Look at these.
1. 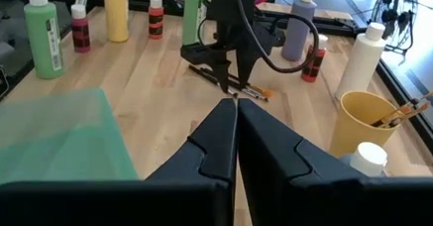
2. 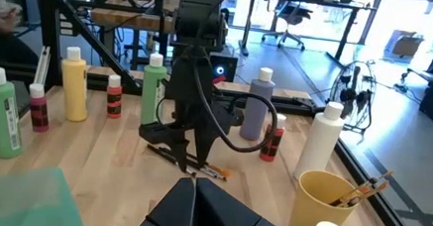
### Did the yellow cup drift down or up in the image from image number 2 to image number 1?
up

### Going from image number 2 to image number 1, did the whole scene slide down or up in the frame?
up

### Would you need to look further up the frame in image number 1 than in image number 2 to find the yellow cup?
yes

